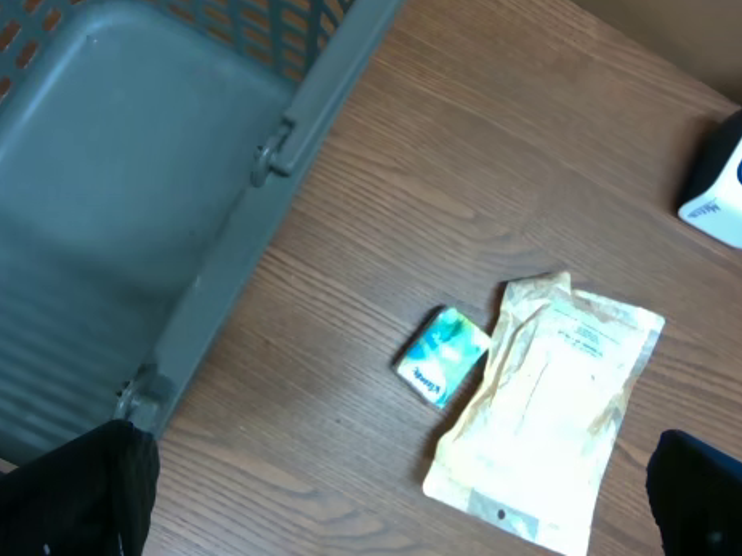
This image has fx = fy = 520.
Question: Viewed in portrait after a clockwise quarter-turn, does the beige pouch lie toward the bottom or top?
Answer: bottom

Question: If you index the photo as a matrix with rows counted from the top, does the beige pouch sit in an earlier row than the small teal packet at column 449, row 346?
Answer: no

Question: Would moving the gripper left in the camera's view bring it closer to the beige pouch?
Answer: no

